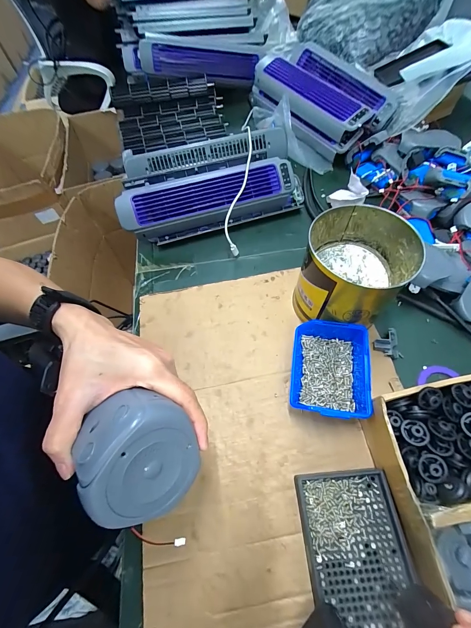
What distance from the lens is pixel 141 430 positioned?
0.180m

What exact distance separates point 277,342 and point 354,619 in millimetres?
266

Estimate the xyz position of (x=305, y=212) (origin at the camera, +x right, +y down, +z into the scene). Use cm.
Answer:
(12.7, -18.4, 49.3)

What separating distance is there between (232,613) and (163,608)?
0.065 meters

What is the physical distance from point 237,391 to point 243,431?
47 millimetres

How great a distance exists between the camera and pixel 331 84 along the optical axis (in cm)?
53.5

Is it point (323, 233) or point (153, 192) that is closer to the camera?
point (323, 233)

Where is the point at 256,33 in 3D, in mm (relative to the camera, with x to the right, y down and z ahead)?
(46, -615, 593)

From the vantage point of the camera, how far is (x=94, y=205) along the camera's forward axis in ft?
2.982

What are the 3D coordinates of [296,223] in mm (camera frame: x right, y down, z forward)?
(108, -162, 484)

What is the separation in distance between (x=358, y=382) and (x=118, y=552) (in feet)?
1.315

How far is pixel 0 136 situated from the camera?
113.0cm

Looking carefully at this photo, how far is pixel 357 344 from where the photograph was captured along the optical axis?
1.146ft

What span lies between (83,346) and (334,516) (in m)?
0.285

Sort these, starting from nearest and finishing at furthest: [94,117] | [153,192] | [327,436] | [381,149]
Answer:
[327,436] < [153,192] < [381,149] < [94,117]

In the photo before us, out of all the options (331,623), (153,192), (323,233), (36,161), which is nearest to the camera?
(331,623)

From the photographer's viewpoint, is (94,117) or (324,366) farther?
(94,117)

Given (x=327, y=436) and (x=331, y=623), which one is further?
(x=327, y=436)

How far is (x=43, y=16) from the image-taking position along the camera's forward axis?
0.985 metres

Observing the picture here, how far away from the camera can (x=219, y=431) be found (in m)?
0.323

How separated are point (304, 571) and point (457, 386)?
234mm

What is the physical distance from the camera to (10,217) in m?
0.930

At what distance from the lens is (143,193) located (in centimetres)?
43.6
